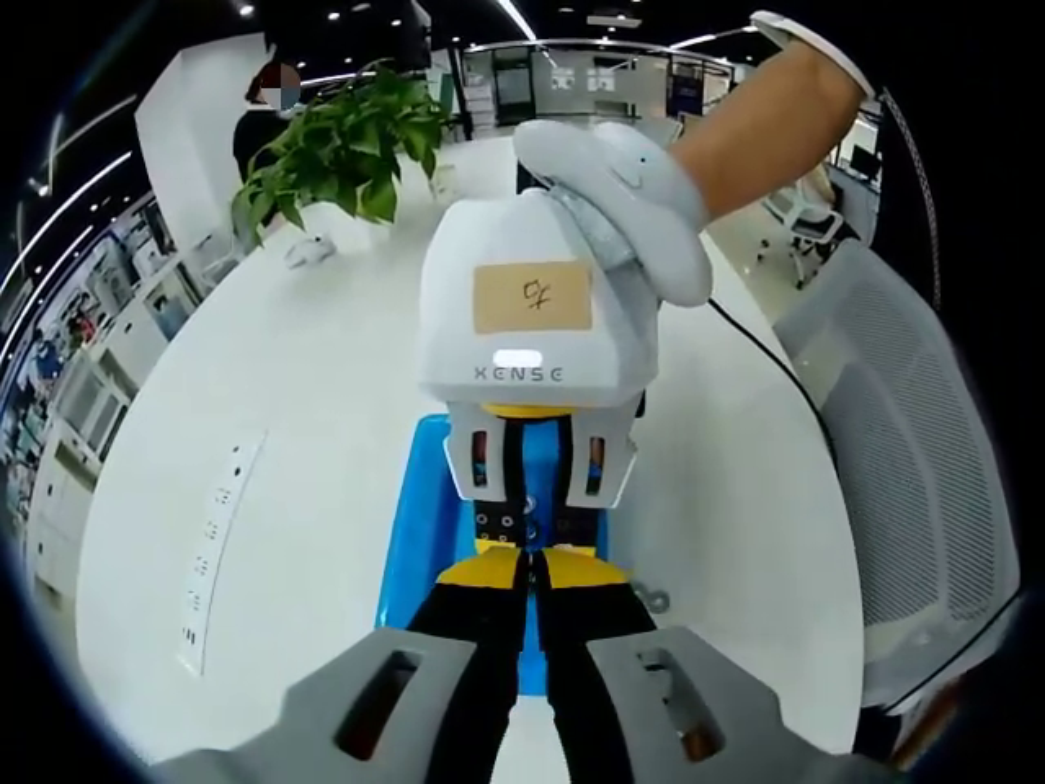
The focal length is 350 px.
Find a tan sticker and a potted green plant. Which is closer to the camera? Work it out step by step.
Tan sticker: at (516, 298), depth ~ 7.2 cm
Potted green plant: at (335, 151), depth ~ 33.7 cm
Comparison: 7.2 < 33.7
Answer: tan sticker
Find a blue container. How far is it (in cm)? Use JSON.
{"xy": [433, 530], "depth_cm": 21.6}
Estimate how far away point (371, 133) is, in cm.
32.5
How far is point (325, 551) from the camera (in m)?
0.214
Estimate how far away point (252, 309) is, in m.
0.476
